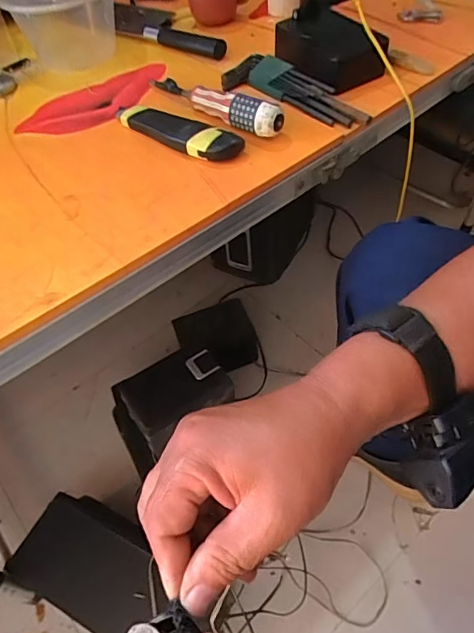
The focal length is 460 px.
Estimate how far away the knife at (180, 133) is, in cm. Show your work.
Edges: (117, 113), (240, 153)
Real size across the view ≈ 13.0 cm
Size in pixels = sqrt((240 - 117)^2 + (153 - 113)^2) = 129 px
Depth = focal length * real size / size in pixels = 460 * 13.0 / 129 = 46.4 cm
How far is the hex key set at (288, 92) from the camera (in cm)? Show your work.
Edges: (226, 71), (371, 119)
Real size across the view ≈ 16.5 cm
Size in pixels = sqrt((371 - 226)^2 + (119 - 71)^2) = 153 px
Depth = focal length * real size / size in pixels = 460 * 16.5 / 153 = 49.6 cm
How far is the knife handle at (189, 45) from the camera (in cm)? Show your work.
Edges: (142, 31), (226, 52)
Real size across the view ≈ 10.9 cm
Size in pixels = sqrt((226 - 142)^2 + (52 - 31)^2) = 87 px
Depth = focal length * real size / size in pixels = 460 * 10.9 / 87 = 57.6 cm
